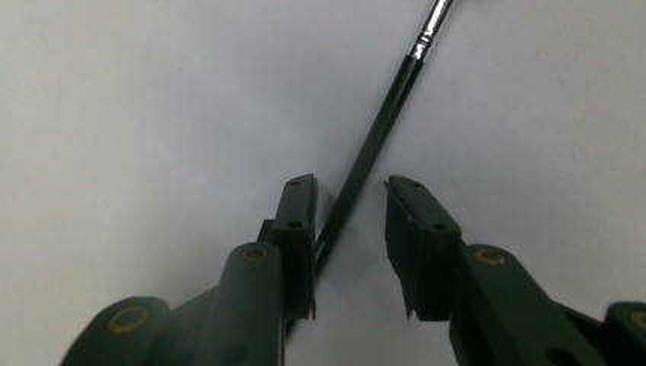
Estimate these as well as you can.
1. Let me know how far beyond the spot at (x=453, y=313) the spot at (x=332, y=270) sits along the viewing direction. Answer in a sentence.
The difference in camera distance, the spot at (x=332, y=270) minus the spot at (x=453, y=313), is 4.7 centimeters.
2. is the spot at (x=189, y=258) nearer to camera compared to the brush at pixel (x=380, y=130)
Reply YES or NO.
NO
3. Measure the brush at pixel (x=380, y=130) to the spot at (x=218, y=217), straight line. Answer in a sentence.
The actual distance between the brush at pixel (x=380, y=130) and the spot at (x=218, y=217) is close to 6.5 centimeters.
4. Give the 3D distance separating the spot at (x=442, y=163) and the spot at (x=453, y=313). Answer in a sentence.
A string stretched from the spot at (x=442, y=163) to the spot at (x=453, y=313) would measure 4.8 centimeters.
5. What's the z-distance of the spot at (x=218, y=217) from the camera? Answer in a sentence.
The camera sees the spot at (x=218, y=217) at a depth of 12.0 centimeters.
